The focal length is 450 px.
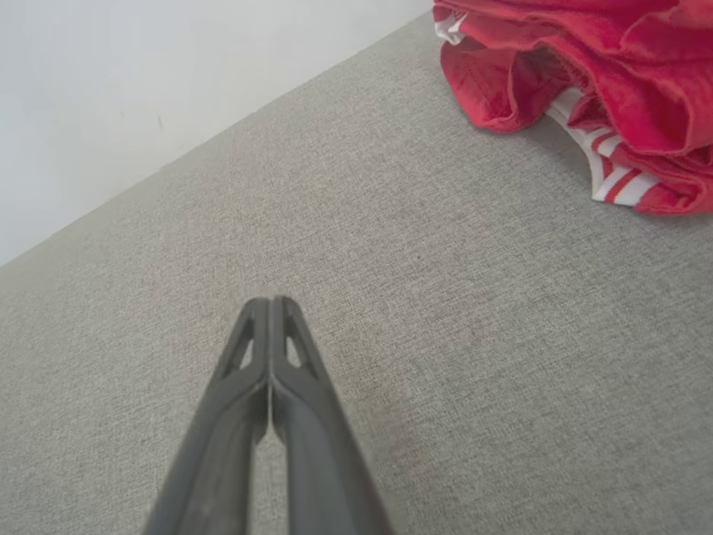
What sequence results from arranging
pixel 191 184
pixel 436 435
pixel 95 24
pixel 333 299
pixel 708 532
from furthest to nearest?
pixel 95 24 > pixel 191 184 > pixel 333 299 > pixel 436 435 > pixel 708 532

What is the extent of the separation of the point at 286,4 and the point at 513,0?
17.12 inches

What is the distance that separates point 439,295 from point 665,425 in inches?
3.28

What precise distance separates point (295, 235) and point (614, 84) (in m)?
0.150

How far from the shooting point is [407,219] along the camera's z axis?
22.5cm

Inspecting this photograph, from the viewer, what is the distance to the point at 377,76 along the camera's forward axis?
0.351 m

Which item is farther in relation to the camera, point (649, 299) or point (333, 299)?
point (333, 299)

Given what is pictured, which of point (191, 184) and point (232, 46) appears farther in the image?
point (232, 46)

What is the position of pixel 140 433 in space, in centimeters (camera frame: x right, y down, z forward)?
(-10.2, 7.9, 19.6)

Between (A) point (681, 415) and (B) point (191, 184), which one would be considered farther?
(B) point (191, 184)

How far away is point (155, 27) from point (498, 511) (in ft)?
1.940

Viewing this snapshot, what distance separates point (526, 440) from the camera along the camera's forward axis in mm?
148

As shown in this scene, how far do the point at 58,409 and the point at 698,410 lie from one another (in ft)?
0.926

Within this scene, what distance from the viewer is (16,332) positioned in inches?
11.74

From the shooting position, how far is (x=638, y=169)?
0.186 m

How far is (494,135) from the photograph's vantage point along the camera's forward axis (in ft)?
0.795

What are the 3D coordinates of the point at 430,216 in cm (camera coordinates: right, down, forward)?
(3.3, -2.4, 22.0)

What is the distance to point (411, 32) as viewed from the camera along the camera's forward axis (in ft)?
1.301

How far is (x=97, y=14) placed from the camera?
49.2cm

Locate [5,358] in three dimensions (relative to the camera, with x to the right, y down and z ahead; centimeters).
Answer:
(-24.7, 6.3, 27.9)

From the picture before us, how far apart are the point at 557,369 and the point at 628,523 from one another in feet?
0.157

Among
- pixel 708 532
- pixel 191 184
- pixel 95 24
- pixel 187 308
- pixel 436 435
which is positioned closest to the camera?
pixel 708 532

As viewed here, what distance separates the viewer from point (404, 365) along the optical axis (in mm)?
177
